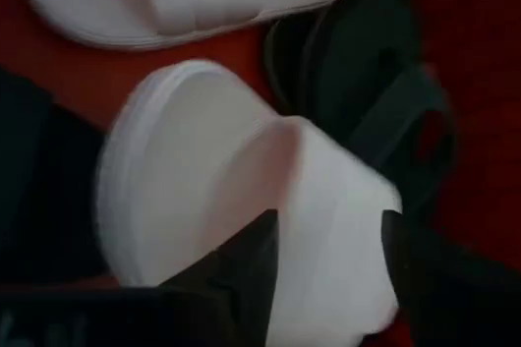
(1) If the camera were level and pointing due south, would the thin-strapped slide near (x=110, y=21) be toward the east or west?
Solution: east
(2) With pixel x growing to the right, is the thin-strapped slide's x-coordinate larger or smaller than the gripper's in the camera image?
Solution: smaller
